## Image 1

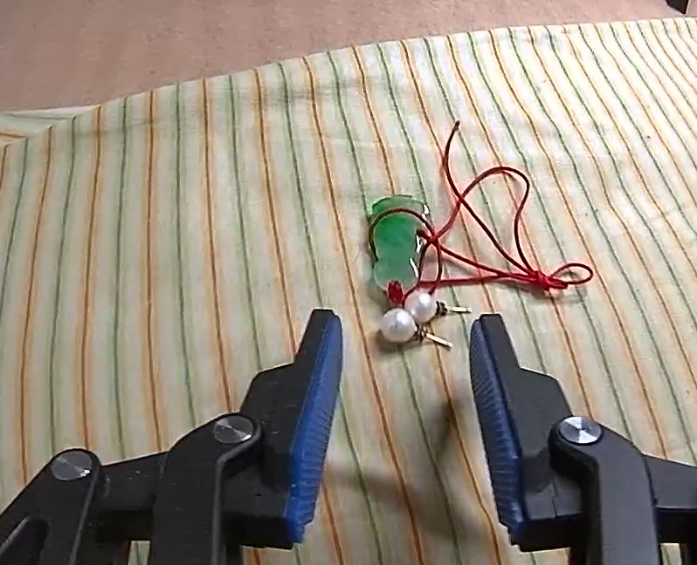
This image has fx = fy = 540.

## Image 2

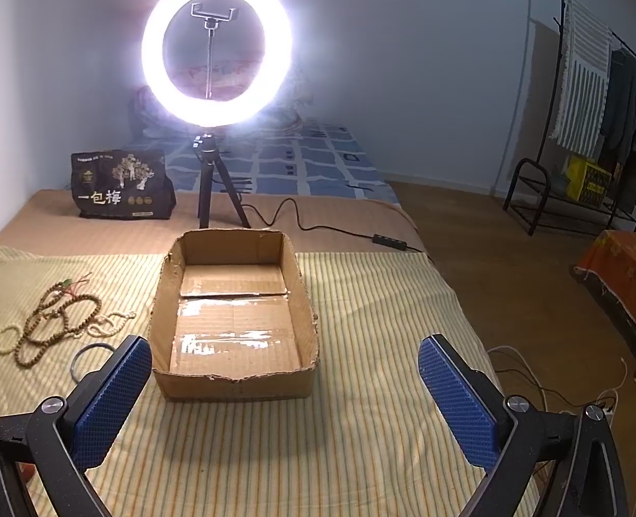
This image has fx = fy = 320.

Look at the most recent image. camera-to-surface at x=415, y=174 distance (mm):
1874
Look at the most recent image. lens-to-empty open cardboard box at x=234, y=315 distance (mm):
403
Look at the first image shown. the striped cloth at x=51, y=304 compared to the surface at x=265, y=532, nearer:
surface at x=265, y=532
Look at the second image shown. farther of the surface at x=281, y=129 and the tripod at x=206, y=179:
surface at x=281, y=129
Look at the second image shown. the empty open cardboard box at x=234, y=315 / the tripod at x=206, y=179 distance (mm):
246
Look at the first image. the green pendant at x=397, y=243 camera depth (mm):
147
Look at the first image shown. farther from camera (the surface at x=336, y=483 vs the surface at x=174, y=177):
surface at x=174, y=177
